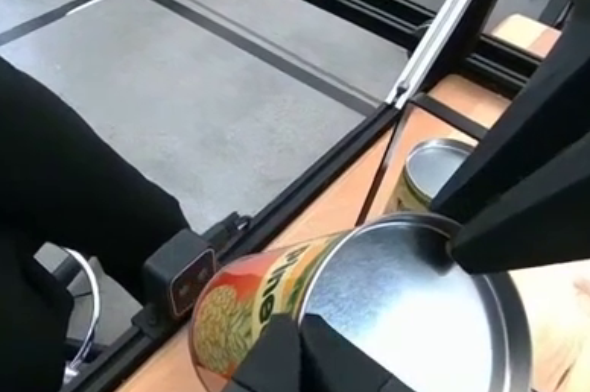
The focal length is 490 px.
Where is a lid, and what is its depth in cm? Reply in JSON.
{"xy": [432, 318], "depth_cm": 13.2}
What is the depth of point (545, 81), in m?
0.121
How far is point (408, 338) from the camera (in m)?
0.130
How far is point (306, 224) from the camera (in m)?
0.431
